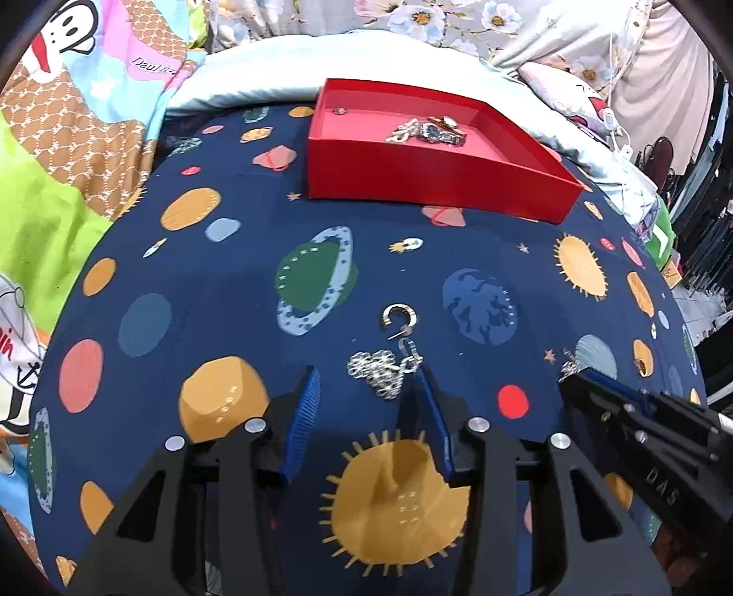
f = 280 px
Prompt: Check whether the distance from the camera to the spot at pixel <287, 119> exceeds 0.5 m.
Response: no

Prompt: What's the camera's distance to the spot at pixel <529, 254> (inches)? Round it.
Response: About 8 in.

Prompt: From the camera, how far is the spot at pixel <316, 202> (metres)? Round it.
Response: Its depth is about 0.20 m.

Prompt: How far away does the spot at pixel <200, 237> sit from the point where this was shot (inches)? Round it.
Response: That's 7 in.

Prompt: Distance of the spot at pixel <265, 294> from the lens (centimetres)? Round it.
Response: Approximately 15 cm.

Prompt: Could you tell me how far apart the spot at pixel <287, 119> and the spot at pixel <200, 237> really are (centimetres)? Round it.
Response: 23 cm

